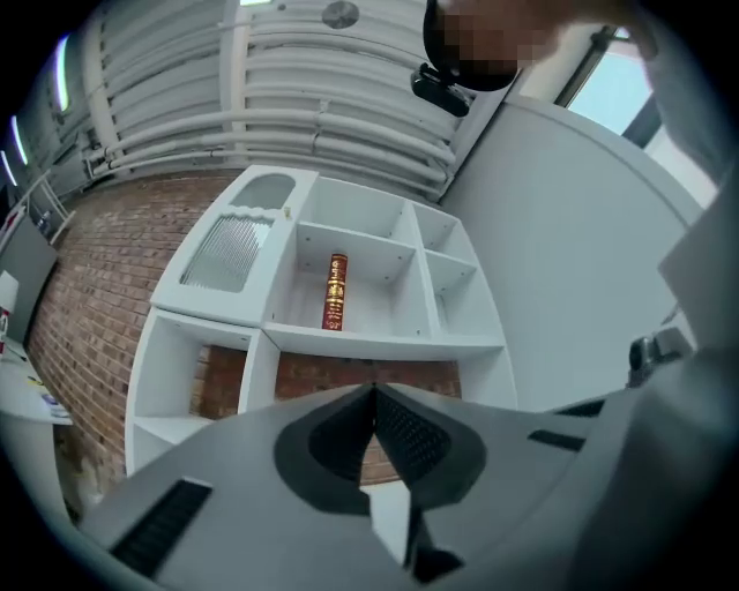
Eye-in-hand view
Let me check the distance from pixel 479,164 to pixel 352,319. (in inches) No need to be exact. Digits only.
56
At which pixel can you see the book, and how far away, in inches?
335,290, 19 inches
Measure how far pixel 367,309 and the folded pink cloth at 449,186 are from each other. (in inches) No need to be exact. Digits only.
Folded pink cloth not visible
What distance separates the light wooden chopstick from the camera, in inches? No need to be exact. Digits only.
Light wooden chopstick not visible
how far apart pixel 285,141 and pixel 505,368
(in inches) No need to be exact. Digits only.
66
